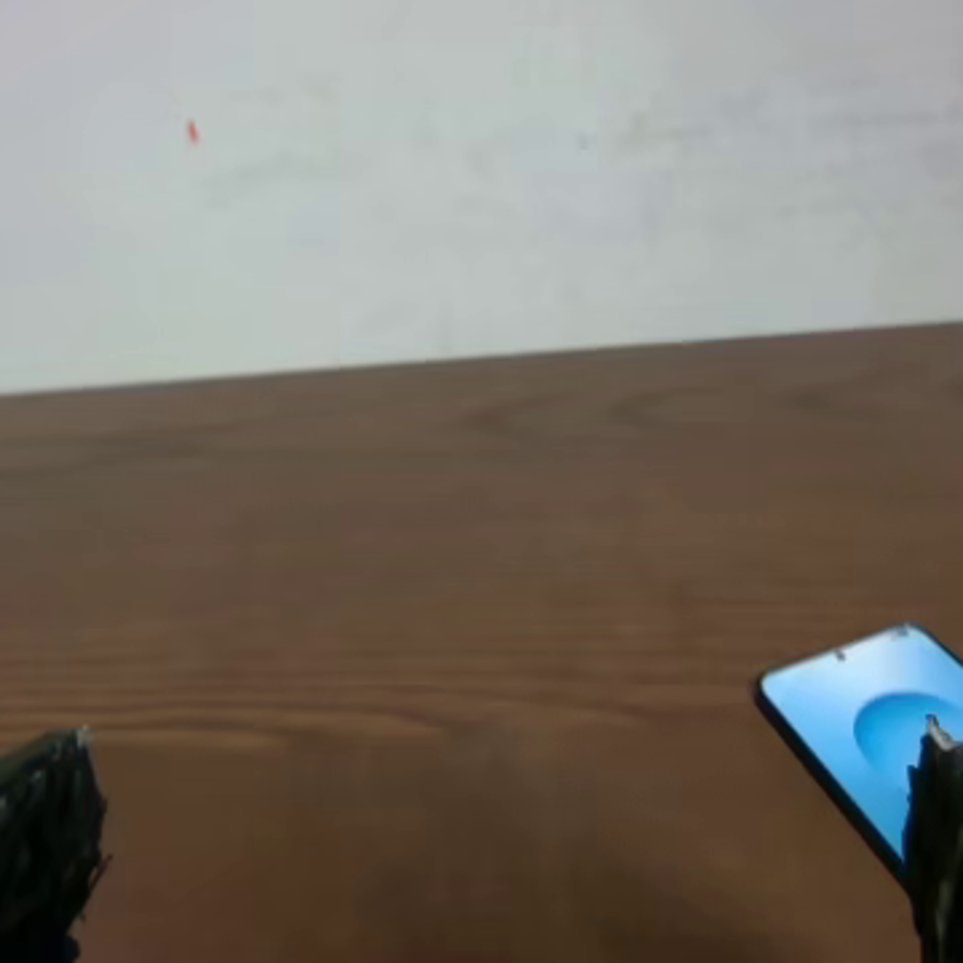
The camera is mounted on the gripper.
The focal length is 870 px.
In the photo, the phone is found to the right of the gripper.
